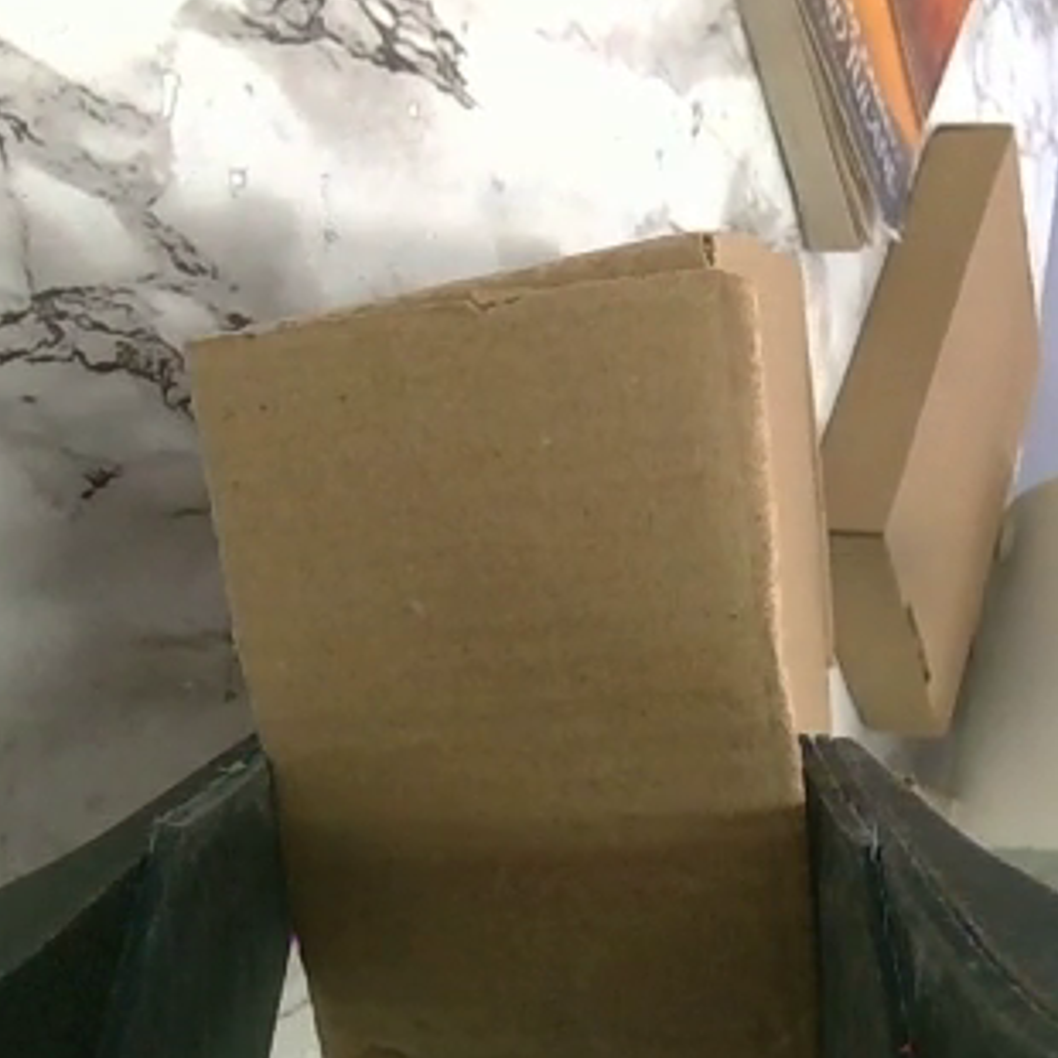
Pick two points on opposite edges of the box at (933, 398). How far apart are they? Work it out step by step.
Actual span ≈ 22.9 cm
Endpoints: (857, 706), (1002, 127)
Span in the image = sqrt((1002 - 857)^2 + (706 - 127)^2) = 597 px
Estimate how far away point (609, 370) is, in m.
0.116
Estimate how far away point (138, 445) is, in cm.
19.4
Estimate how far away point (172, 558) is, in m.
0.203
